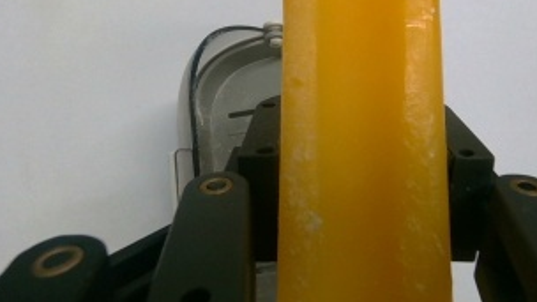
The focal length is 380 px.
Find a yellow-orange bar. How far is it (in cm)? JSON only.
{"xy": [364, 285], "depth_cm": 7.0}
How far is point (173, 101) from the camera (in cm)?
18.8
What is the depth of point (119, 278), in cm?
6.6
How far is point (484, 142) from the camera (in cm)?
22.6
